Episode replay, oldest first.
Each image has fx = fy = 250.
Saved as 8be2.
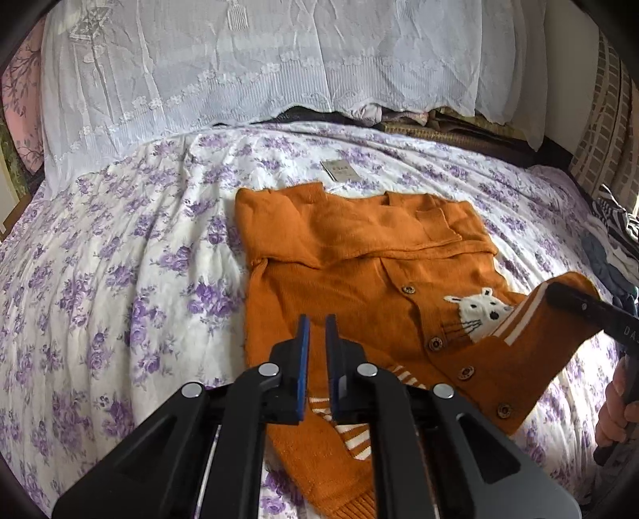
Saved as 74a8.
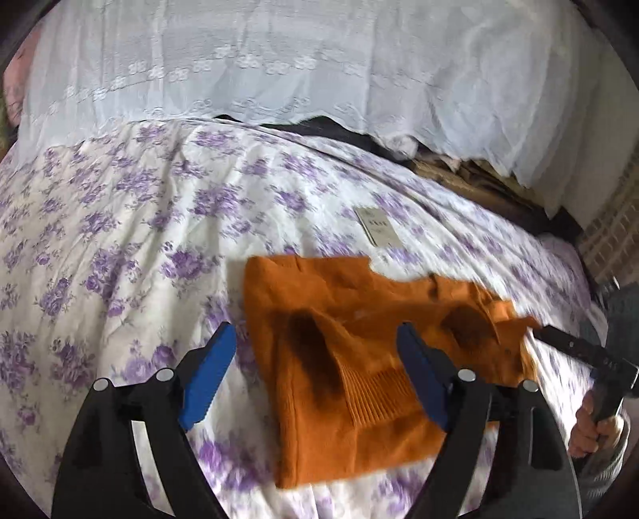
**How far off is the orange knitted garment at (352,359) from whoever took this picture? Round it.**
Roughly 14 cm.

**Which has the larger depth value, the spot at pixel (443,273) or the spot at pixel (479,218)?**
My answer is the spot at pixel (479,218).

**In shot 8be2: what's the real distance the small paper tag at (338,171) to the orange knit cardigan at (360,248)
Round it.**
The distance is about 22 cm.

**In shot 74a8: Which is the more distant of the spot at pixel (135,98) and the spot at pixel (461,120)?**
Looks like the spot at pixel (461,120).

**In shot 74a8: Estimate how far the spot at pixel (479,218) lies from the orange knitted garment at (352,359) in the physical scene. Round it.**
Just about 43 cm.

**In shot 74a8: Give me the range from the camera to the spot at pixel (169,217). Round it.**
Its depth is about 23 cm.

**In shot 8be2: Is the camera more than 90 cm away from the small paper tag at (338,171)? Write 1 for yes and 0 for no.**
0

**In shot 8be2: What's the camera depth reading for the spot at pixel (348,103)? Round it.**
Close to 60 cm.

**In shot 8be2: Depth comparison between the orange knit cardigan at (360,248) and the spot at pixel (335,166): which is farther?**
The spot at pixel (335,166) is more distant.

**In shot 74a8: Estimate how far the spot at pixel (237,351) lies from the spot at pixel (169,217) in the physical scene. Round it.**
17 cm or so.

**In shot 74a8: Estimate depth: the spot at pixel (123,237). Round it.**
I'd estimate 20 cm.

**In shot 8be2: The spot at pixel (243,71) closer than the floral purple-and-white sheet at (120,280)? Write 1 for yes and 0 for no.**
0

